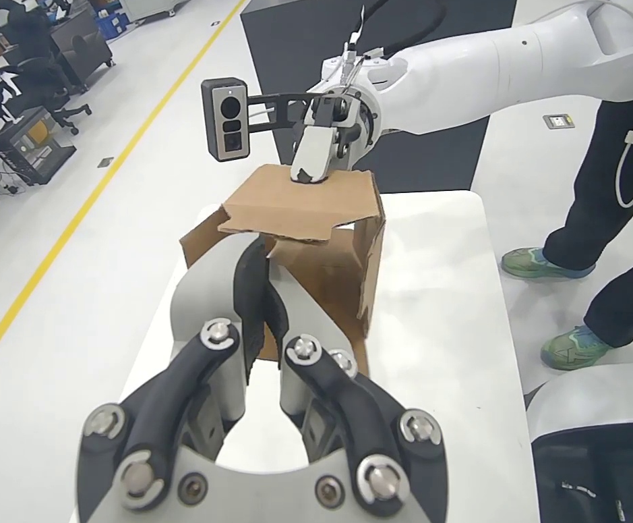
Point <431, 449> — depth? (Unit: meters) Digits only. 0.076
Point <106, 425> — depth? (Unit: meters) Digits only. 0.068
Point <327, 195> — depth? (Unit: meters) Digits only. 0.186
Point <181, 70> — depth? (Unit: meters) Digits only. 3.079
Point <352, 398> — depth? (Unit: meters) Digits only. 0.080
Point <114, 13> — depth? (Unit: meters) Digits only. 4.925
